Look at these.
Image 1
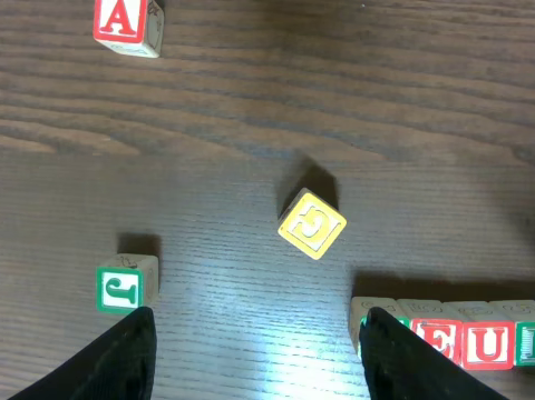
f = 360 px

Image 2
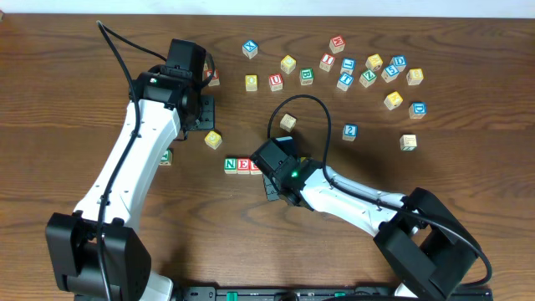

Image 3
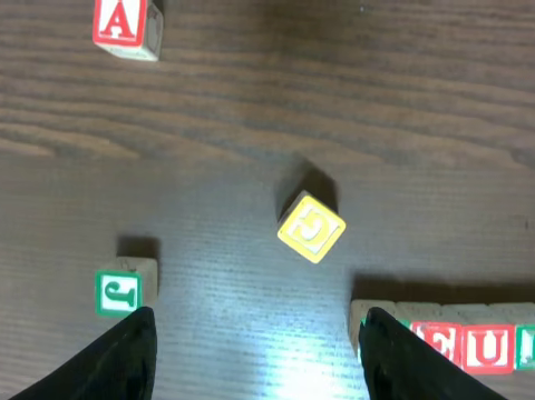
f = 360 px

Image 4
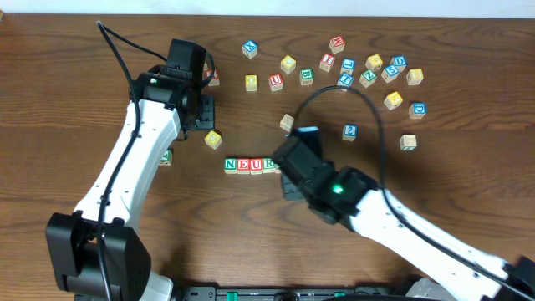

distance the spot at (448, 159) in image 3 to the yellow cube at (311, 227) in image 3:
10 centimetres.
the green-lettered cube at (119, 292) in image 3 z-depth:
22 centimetres.
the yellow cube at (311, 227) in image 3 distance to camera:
21 centimetres.
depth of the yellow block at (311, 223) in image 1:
21 centimetres.
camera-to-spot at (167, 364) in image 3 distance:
26 centimetres.
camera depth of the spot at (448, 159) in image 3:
23 centimetres.
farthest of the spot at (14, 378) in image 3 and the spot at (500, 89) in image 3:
The spot at (14, 378) in image 3.
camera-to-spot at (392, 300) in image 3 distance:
25 centimetres.
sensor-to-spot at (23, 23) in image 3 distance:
23 centimetres.
